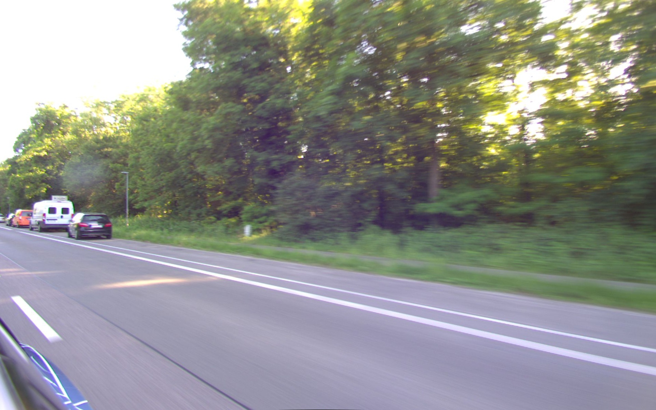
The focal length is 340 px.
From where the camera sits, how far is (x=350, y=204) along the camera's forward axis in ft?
53.7

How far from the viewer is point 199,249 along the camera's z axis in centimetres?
1510

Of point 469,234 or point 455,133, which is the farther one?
point 455,133

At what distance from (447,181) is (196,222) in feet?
55.7

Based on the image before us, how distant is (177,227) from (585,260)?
24865mm

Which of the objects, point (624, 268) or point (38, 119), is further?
point (38, 119)

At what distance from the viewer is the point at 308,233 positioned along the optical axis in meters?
18.0

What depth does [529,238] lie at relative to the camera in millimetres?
11709

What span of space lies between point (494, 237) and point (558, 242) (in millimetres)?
1828

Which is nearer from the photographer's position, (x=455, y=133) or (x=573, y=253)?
(x=573, y=253)

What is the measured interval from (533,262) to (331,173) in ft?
29.0

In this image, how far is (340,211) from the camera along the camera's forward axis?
1614 centimetres

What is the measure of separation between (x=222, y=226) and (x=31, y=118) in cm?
5424

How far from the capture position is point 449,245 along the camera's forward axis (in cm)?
1252

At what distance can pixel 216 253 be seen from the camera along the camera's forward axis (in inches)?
536

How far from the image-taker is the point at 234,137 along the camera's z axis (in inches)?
833

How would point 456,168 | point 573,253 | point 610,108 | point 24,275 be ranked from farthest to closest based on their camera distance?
point 456,168, point 610,108, point 573,253, point 24,275

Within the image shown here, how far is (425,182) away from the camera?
1693cm

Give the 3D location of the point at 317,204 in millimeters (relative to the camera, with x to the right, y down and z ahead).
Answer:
(-275, 48, 16621)

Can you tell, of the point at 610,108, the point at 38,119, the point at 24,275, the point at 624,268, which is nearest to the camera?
the point at 24,275

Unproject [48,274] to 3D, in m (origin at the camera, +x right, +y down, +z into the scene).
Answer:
(-6.66, 1.66, 8.26)

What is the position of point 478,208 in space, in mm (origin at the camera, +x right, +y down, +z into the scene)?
(6068, 170, 13268)

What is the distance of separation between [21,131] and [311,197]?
74845mm
